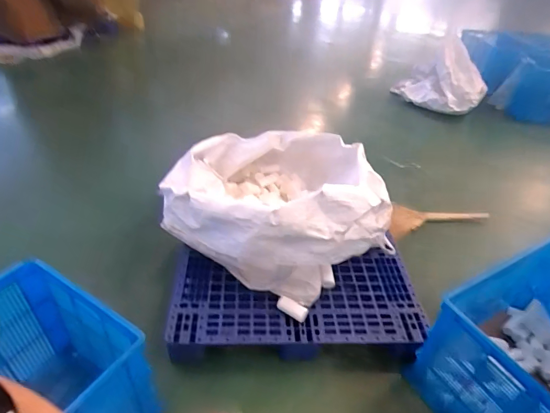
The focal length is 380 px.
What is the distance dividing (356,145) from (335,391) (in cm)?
116.9

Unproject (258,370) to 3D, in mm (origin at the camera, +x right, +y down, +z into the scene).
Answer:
(-68, 674, 1547)

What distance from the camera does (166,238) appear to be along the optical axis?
112.18 inches

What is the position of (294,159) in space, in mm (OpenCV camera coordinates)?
(109, -260, 2095)

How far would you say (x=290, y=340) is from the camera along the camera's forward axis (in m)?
1.474

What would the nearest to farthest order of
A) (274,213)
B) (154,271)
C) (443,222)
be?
1. (274,213)
2. (443,222)
3. (154,271)

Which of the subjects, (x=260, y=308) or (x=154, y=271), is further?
(x=154, y=271)

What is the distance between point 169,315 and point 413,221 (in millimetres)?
1469

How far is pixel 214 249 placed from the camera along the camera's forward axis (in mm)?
1565

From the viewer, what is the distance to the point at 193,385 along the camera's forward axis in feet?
5.022

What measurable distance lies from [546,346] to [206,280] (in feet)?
4.832

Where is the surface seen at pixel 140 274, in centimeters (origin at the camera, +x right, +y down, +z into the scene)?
(-97.0, 49.0, 272.2)

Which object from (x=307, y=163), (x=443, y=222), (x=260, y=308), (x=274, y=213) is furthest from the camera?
(x=443, y=222)

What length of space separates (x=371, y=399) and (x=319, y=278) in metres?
0.491

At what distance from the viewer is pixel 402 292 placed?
5.584 feet

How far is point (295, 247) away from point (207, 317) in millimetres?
470

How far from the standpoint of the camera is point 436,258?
6.517 ft

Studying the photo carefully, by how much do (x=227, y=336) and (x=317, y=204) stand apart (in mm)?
619

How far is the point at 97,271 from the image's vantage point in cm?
266.7

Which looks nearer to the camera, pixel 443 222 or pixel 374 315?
pixel 374 315

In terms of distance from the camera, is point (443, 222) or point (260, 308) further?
point (443, 222)

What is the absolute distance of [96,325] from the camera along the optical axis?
128.9 cm

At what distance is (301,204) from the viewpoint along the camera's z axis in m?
1.400
